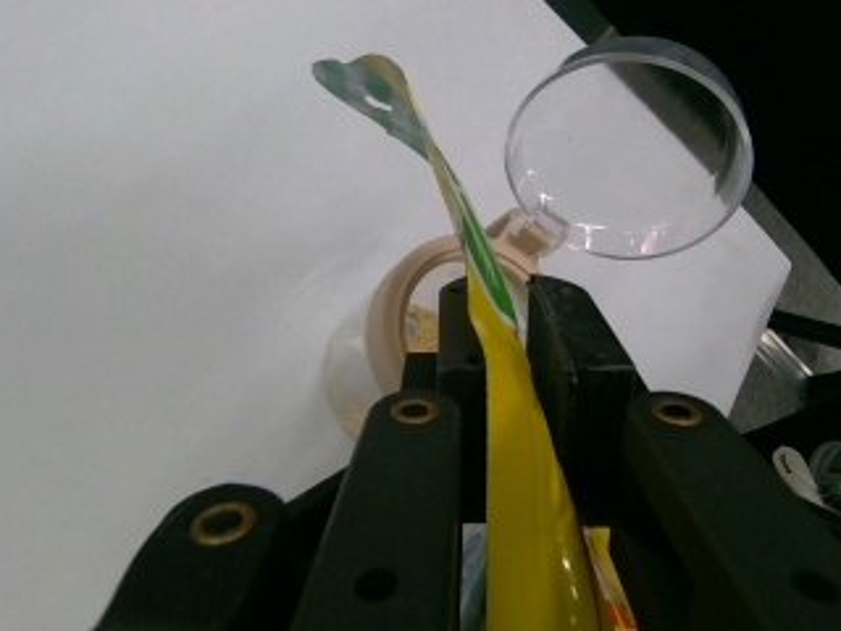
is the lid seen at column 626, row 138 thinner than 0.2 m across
Yes
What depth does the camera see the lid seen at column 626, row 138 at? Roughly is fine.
0.19 m, roughly.
